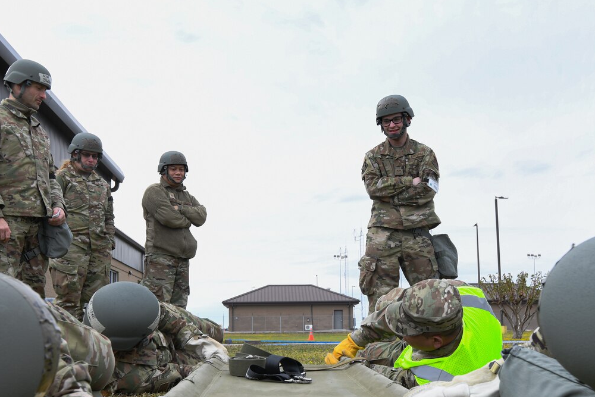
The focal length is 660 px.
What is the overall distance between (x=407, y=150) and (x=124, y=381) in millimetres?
3300

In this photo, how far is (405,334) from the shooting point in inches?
146

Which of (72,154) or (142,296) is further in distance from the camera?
(72,154)

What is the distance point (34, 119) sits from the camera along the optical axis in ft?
18.8

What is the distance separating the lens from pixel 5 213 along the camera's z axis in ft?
17.2

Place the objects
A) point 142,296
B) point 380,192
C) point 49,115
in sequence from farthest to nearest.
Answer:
point 49,115 → point 380,192 → point 142,296

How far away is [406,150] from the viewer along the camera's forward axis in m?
6.22

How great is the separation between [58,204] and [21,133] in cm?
64

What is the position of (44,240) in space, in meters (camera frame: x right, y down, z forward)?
(-2.10, 0.36, 5.45)

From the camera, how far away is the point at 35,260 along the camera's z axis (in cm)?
547

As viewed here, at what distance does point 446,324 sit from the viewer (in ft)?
11.7

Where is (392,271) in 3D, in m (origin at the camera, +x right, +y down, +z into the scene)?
(0.87, 0.68, 5.94)

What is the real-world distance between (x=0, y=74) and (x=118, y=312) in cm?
781

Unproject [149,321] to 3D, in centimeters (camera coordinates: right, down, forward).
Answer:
(-103, 86, 453)

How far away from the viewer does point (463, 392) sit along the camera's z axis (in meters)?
2.57

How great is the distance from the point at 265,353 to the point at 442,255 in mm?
2410

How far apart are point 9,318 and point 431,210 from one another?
4857 millimetres

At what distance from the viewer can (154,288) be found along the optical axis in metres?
7.40

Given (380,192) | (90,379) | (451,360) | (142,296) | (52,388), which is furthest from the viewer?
(380,192)

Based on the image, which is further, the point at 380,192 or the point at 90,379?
the point at 380,192

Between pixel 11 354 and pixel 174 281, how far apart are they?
243 inches

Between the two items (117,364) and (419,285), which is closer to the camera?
(419,285)

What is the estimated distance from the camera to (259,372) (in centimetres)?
399
